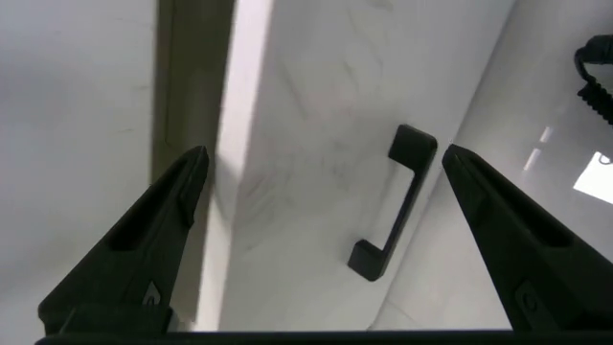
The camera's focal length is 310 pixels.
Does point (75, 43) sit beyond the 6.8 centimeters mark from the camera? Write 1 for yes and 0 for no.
1

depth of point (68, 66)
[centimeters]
About 12.0 centimeters.

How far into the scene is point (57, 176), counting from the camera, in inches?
Roughly 5.2 inches from the viewpoint.

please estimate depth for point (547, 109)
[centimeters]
That's 33.4 centimeters.

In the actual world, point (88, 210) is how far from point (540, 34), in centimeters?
Roughly 42.4 centimeters in a straight line.

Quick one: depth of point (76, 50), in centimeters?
12.0 centimeters.

